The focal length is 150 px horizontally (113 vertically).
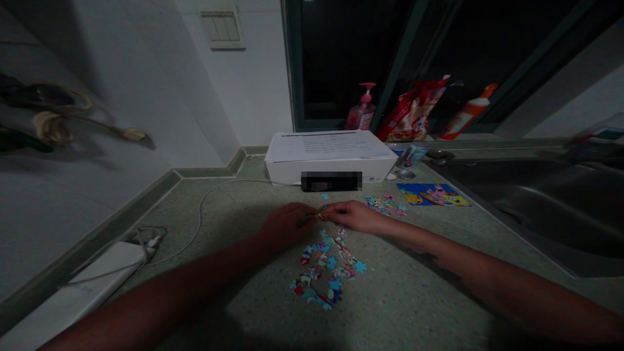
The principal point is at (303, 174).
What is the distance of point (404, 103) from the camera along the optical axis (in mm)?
522

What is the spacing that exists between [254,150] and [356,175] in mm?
446

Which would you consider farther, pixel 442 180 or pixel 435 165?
pixel 435 165

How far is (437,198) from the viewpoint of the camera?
412 millimetres

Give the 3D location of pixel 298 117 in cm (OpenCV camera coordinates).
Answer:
(-2.1, -31.9, 63.8)

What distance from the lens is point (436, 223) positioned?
1.139ft

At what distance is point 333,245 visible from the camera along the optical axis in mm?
311

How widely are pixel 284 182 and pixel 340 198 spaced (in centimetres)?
17.1

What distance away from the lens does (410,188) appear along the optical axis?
0.45 meters

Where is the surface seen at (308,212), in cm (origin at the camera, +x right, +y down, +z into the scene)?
(1.1, 10.3, 31.1)

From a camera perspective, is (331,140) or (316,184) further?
(316,184)

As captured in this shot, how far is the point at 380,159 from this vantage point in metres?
0.39

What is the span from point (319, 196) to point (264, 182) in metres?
0.19

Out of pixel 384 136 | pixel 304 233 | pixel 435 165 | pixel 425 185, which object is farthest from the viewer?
pixel 384 136

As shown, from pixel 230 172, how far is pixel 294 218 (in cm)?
33.1

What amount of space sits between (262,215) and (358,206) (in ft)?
0.77

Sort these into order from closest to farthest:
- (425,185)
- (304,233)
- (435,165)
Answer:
(304,233), (425,185), (435,165)

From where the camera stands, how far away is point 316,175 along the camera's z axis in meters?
0.42

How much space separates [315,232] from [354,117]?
0.51 metres

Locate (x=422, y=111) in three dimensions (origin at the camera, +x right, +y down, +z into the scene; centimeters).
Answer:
(39.0, -27.5, 49.4)

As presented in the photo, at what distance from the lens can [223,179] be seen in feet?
1.70

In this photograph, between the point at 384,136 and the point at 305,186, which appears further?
the point at 384,136

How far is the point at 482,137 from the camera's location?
2.173 feet
